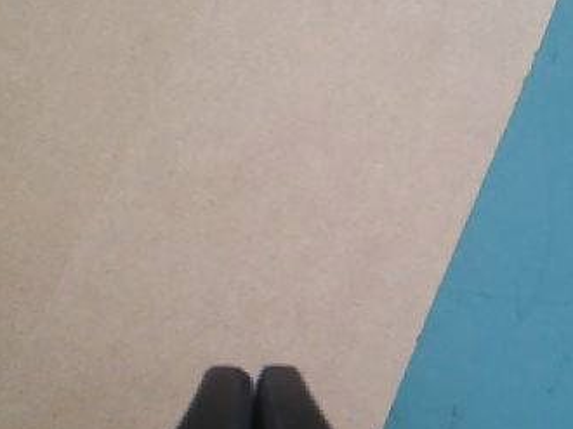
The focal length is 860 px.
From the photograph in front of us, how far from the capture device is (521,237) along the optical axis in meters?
0.258

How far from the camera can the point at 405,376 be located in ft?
0.807

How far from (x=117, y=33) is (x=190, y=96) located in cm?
2.9

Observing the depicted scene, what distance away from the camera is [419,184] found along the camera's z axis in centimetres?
25.7

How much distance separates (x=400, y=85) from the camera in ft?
0.861

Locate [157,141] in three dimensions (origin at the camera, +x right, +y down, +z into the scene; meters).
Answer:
(-0.038, -0.021, 0.250)

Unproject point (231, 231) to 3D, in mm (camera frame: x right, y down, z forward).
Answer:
(-16, 5, 247)

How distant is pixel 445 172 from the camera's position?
0.259m

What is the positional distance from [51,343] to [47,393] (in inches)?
0.53

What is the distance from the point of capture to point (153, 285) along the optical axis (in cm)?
24.2

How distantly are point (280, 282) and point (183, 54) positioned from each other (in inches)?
2.92

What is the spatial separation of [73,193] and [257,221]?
5.4 centimetres

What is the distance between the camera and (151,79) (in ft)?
0.831

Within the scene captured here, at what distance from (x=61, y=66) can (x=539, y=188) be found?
0.147 metres

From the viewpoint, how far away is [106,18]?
0.255 meters

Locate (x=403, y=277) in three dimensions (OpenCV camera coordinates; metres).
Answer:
(0.034, 0.018, 0.251)

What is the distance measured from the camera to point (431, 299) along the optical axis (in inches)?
9.83

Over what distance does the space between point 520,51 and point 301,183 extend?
0.081 meters
